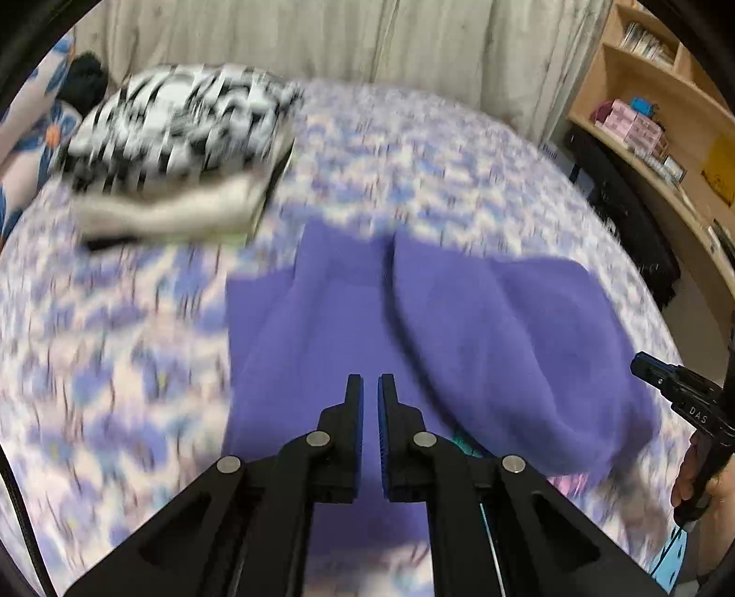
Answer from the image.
Query: Need the closer of point 443,147 and the purple garment near 437,331 to the camera.
Result: The purple garment near 437,331 is closer to the camera.
Query: Give me the depth of the floral bedspread near 133,368. Report lengths in millimetres.
Result: It's about 181 mm away.
Query: Which of point 405,515 or point 302,301 is the shorter distance from the camera?
Result: Point 405,515 is in front.
Query: Depth check: which is nearer the camera, point 591,162 or point 182,408?
Result: Point 182,408, it seems.
Query: Looking at this photo, what's the depth of point 309,109 in millimetres?
Result: Maybe 567 mm.
Query: For this image, determine the depth of point 151,360. Report lengths in millimetres.
Result: About 191 mm.
